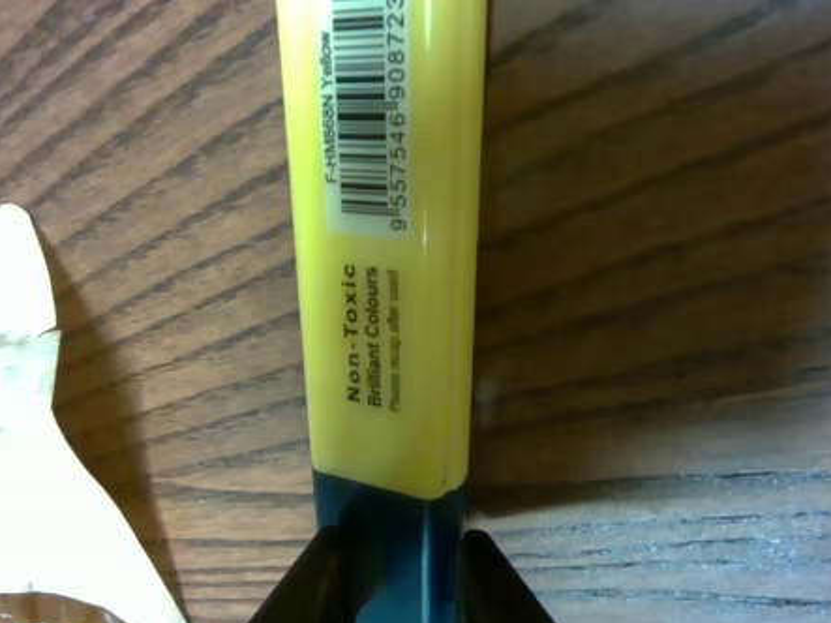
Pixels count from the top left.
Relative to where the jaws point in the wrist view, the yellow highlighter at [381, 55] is 0.07 m up.
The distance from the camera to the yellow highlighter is 0.07 m.
